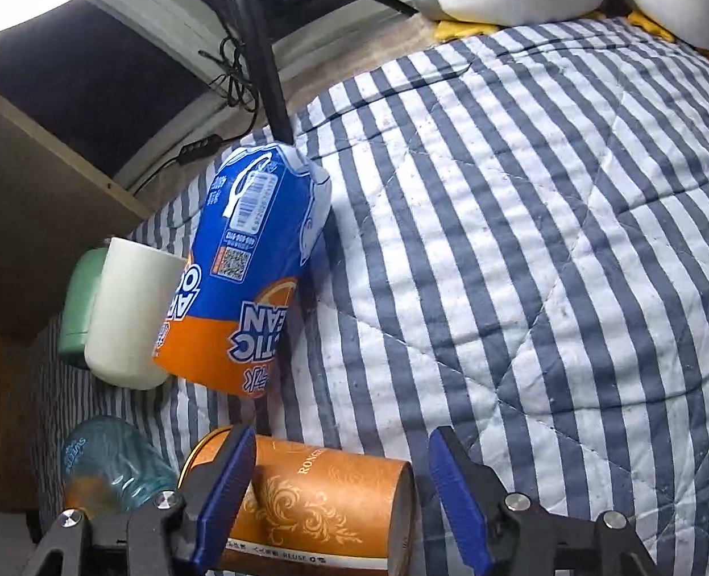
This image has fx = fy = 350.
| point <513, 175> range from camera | 16.3 cm. |
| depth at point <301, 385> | 17.8 cm. |
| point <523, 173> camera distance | 16.0 cm. |
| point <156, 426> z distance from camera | 22.6 cm. |
